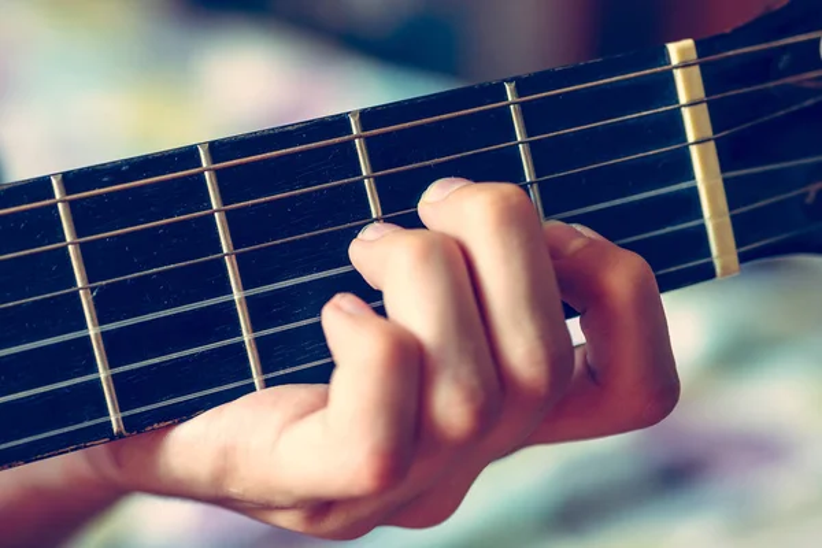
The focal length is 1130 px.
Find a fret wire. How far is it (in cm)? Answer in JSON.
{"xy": [89, 307], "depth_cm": 23.1}
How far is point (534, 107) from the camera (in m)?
0.249
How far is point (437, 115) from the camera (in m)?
0.244
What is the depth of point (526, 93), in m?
0.248
